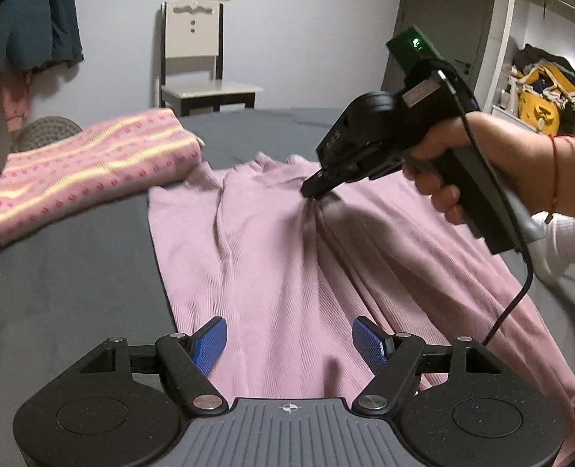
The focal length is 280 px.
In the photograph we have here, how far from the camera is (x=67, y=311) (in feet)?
0.532

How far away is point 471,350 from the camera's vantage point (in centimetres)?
7.7

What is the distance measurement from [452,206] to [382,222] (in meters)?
0.117

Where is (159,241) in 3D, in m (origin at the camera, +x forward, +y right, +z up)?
(0.231, -0.114, -0.006)

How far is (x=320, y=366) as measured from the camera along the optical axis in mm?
164

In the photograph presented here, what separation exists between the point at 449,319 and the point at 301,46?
2.051 metres

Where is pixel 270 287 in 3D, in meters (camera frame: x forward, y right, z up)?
(0.212, -0.013, -0.041)

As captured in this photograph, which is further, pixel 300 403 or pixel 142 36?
pixel 142 36

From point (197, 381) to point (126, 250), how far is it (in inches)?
7.83

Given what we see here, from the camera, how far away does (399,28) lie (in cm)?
191.0

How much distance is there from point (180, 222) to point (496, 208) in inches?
10.45

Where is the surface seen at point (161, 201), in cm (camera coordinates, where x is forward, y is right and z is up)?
(26.7, -13.0, 3.4)

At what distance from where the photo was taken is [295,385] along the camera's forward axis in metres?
0.151

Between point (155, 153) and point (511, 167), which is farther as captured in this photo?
point (155, 153)

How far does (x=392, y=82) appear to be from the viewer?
2.222 metres

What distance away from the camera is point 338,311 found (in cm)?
20.0

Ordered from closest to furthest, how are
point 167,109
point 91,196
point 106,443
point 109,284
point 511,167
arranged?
point 106,443 → point 511,167 → point 109,284 → point 91,196 → point 167,109

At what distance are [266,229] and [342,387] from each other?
159 millimetres

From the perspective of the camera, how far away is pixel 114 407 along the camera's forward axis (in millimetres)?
47

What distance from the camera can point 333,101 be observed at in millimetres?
2172

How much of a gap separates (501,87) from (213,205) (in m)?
2.252

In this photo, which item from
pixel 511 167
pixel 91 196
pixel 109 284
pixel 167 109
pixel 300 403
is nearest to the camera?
pixel 300 403

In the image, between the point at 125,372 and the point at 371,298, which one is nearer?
the point at 125,372
